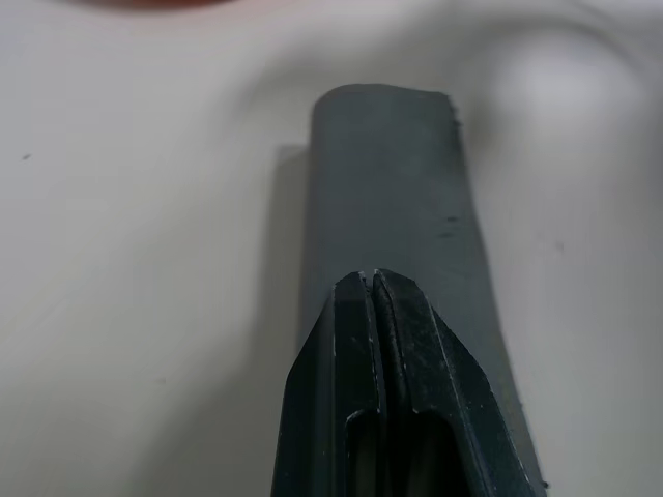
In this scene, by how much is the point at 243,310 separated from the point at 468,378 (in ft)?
0.28

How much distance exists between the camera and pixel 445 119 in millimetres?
143

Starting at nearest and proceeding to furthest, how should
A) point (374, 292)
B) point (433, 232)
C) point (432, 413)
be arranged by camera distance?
point (432, 413) < point (374, 292) < point (433, 232)

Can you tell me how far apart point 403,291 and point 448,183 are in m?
0.06

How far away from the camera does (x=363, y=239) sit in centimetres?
10.9

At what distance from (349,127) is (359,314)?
78 millimetres

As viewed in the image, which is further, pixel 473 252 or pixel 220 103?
pixel 220 103

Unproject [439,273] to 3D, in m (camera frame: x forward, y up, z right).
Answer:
(0.110, -0.006, 0.029)

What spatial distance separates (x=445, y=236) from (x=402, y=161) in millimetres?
28

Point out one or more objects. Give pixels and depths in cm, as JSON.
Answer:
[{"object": "case", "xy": [390, 198], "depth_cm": 11.5}]

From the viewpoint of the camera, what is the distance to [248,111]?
18.6 centimetres

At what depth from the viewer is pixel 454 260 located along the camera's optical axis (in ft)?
0.37

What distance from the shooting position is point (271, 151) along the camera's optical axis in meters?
0.17

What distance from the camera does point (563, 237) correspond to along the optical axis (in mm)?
156

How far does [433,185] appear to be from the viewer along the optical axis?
121 millimetres

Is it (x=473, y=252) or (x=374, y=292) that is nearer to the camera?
(x=374, y=292)

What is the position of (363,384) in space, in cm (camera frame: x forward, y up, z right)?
(6.0, -2.0, 0.4)

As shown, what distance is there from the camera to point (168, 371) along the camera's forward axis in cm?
12.1
